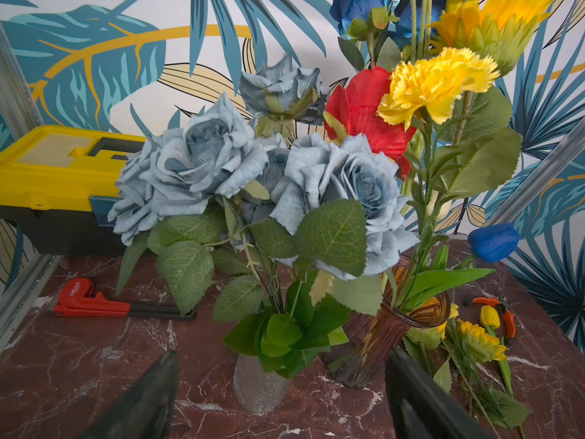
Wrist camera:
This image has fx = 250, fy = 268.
Estimate the straight-line distance from the gripper tips to the yellow flower at <430, 83>. Measure in mm. Just the number.
172
sideways offset the leaf at <184, 262> vs gripper
Measure in mm. Just the number. Positive means left.
63
Along the gripper's forward direction, how far do the fingertips have left to the leaf at <184, 262>? Measure in mm. Just the number.
67
